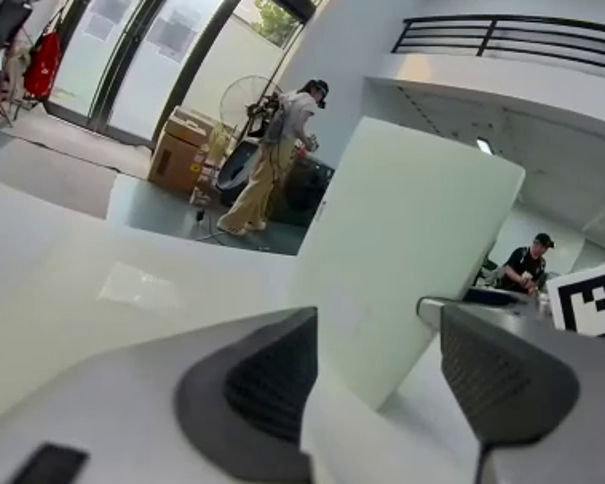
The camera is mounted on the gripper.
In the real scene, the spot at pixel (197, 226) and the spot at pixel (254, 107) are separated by one hundred forty-three centimetres, point to point.
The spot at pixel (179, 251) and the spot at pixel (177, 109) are two hundred sixty-six centimetres apart.
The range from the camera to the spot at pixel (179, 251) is forty-one centimetres.
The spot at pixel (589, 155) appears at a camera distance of one hundred thirty-seven centimetres.
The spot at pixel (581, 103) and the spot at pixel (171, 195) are three hundred seventy-seven centimetres apart.
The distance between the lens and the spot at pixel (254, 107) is two hundred forty-eight centimetres.
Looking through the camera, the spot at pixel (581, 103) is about eighty-five centimetres away.
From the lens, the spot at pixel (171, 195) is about two hundred twenty-four centimetres away.
